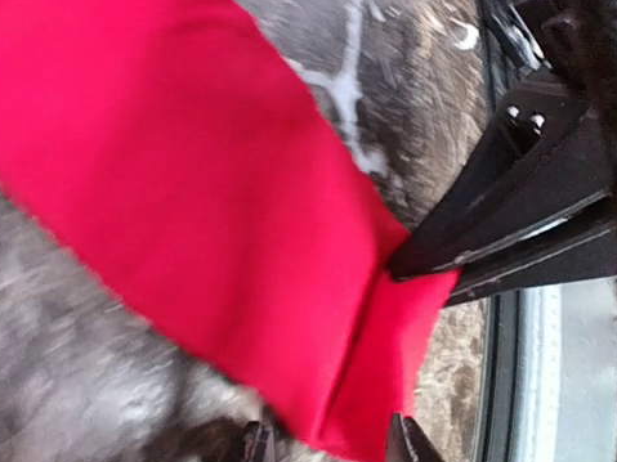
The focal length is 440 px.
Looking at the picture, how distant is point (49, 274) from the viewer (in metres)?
0.074

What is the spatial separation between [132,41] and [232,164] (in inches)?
1.50

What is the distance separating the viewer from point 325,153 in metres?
0.124

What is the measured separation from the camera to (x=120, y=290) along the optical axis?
84 millimetres

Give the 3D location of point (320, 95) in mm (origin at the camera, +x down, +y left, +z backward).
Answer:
(-43, -4, -138)

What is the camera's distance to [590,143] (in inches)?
3.39

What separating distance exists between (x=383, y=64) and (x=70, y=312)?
14.7 centimetres

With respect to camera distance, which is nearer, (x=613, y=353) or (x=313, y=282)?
(x=313, y=282)

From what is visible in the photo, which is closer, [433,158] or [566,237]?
[566,237]

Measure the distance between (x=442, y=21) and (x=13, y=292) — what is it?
24.6 cm

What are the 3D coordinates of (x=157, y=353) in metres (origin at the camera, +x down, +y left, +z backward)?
(0.026, 0.032, -0.087)

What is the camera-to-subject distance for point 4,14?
0.225ft

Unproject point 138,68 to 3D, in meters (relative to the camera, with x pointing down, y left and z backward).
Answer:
(-0.036, 0.039, -0.090)

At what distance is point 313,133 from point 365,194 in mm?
26

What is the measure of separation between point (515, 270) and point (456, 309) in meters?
0.069

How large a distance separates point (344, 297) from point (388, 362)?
21mm

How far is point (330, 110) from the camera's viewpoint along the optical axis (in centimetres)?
14.1

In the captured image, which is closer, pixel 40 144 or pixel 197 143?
pixel 40 144

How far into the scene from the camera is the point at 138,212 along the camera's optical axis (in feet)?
0.287

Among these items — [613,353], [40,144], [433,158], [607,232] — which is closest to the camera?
[40,144]

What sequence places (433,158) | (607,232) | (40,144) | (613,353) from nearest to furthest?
(40,144), (607,232), (433,158), (613,353)

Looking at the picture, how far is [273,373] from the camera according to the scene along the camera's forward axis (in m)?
0.103

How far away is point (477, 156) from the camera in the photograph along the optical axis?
0.426 ft
